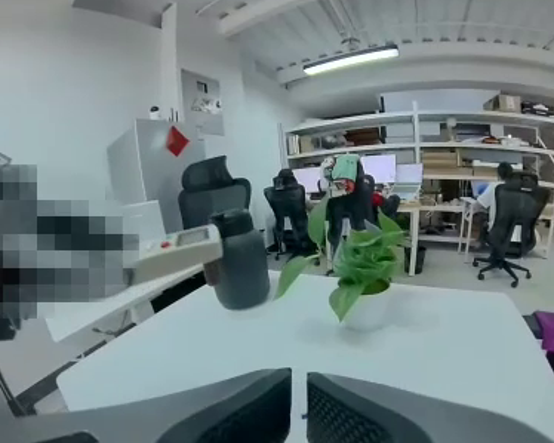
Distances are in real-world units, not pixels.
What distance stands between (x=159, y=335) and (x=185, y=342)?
3.18 inches

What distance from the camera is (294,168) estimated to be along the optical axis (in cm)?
354.4

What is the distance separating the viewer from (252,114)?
2.84m

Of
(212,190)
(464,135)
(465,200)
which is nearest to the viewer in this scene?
(212,190)

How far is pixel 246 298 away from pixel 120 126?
5.901 feet

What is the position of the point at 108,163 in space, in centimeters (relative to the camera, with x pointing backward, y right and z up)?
(-147.1, -122.6, 45.7)

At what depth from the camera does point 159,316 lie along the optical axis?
490mm

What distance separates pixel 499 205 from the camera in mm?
1431

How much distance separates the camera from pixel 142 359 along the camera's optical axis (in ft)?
1.11

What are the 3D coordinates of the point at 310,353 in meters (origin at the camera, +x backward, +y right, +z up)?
(-0.315, 0.051, -0.210)

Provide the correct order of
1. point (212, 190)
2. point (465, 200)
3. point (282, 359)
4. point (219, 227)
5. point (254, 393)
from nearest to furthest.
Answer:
point (254, 393) → point (282, 359) → point (219, 227) → point (212, 190) → point (465, 200)

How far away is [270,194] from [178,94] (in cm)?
130.9

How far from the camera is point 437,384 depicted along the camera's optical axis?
0.656 ft

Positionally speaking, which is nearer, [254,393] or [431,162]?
[254,393]

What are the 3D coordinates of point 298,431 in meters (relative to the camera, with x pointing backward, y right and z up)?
(-0.187, 0.019, -0.239)

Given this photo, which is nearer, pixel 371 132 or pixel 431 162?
pixel 431 162

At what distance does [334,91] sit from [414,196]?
219.8 cm

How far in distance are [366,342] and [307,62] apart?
3760 millimetres

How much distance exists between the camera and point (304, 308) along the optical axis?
0.45 m

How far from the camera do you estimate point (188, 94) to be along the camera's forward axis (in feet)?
6.05

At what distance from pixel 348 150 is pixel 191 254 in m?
3.06

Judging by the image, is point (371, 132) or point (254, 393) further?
point (371, 132)

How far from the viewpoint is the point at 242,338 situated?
37.7 centimetres
